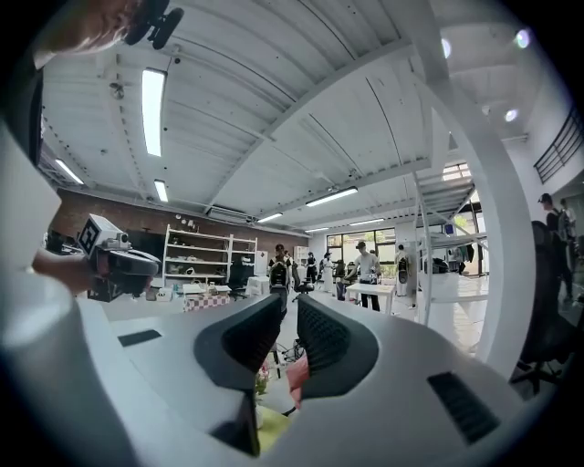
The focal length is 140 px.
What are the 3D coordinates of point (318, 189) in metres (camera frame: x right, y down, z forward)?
(0.714, -0.934, 3.202)

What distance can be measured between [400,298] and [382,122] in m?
4.720

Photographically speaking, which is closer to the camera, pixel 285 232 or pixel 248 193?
pixel 248 193

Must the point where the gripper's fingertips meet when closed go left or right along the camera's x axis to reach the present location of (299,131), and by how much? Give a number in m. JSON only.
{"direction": "right", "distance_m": 0.162}

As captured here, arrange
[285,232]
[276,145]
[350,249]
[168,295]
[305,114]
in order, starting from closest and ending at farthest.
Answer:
[305,114], [276,145], [168,295], [350,249], [285,232]

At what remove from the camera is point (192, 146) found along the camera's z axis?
176.3cm

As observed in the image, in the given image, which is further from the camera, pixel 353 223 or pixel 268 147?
pixel 353 223

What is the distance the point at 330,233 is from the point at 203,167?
4546 millimetres

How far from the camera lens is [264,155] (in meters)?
2.149

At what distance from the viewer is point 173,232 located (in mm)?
3485

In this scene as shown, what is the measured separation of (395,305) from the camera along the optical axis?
9.690 feet

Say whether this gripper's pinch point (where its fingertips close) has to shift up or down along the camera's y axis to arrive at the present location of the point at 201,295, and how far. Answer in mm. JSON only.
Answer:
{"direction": "down", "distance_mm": 1014}

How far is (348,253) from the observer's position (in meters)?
4.950

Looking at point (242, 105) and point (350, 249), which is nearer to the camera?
point (242, 105)

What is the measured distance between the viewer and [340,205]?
4.147 meters

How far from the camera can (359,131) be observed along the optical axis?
1502mm

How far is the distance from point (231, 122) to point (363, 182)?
2.520 meters

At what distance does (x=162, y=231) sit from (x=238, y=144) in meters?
3.861

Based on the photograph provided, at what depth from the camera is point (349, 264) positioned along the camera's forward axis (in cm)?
483.3

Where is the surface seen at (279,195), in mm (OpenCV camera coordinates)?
(-233, -878, 3665)

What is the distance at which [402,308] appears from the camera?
2.630m

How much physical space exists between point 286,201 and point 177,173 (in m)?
2.870

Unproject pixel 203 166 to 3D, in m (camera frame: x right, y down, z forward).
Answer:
(-1.634, -1.195, 2.301)

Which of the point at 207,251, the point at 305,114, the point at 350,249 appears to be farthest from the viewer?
the point at 350,249

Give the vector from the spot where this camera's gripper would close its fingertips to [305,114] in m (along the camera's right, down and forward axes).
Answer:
(0.183, -1.231, 1.078)

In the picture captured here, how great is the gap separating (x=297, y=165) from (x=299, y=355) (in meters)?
2.934

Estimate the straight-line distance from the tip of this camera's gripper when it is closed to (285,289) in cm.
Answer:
243.9
